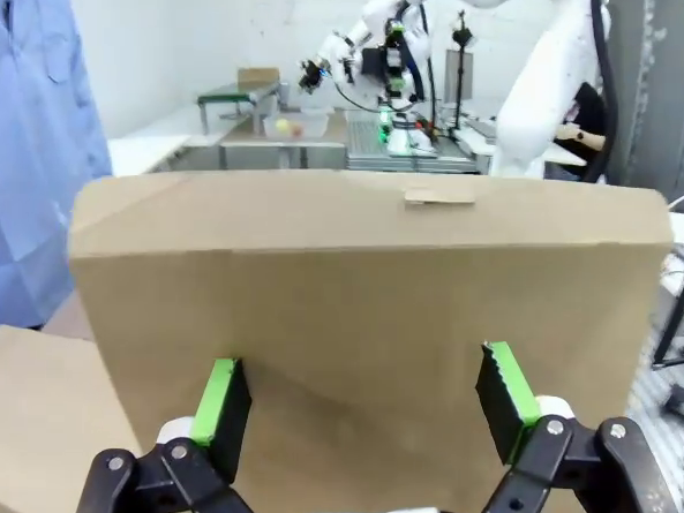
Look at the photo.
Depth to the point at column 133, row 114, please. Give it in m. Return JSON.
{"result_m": 2.48}
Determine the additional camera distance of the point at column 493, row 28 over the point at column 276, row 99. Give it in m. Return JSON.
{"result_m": 0.41}
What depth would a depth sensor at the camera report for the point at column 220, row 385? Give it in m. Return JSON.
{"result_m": 0.11}
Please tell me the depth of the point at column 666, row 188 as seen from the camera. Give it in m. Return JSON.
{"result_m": 2.32}
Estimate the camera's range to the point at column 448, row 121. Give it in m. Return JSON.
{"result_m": 2.36}
